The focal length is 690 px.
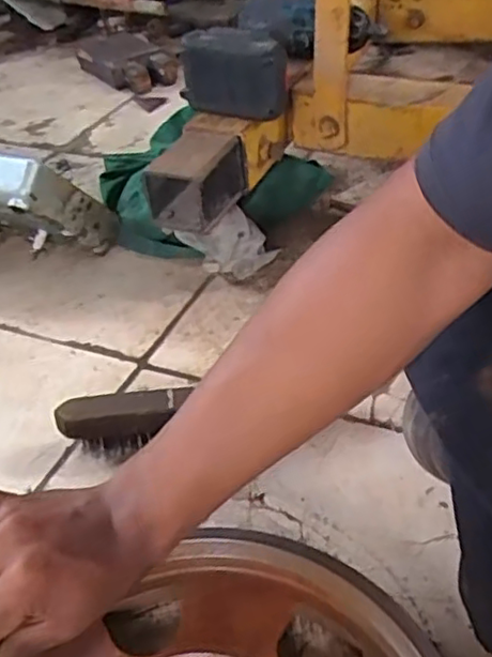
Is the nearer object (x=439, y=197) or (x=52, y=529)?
(x=439, y=197)

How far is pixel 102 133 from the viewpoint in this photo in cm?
117.1

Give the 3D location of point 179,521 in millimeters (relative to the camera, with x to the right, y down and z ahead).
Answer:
(-41, 118, 417)

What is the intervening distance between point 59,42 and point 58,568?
4.715 feet

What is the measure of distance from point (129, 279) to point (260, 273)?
6.05 inches

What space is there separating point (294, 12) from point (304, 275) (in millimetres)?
546

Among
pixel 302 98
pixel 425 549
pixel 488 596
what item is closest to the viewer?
pixel 488 596

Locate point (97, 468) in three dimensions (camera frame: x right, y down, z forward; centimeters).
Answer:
(-12.5, 11.8, 58.0)

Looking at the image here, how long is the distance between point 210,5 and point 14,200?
110.1 centimetres

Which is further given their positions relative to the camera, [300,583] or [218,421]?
[300,583]

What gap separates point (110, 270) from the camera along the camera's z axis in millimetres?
819

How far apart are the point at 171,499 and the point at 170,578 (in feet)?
0.303

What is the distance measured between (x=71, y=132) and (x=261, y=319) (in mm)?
917

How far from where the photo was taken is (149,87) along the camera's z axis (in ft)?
4.156

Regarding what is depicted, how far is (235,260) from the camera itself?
2.476ft

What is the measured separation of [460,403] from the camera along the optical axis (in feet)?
1.429

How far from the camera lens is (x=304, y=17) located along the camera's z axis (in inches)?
31.13

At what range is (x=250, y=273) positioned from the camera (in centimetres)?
77.7

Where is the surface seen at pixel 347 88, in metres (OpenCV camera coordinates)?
(0.110, -0.261, 0.748)

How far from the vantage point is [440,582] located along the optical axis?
47.7 centimetres

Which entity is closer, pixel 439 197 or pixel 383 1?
pixel 439 197

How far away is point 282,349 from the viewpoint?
15.05 inches

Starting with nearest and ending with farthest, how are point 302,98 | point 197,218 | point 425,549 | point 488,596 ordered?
point 488,596, point 425,549, point 197,218, point 302,98
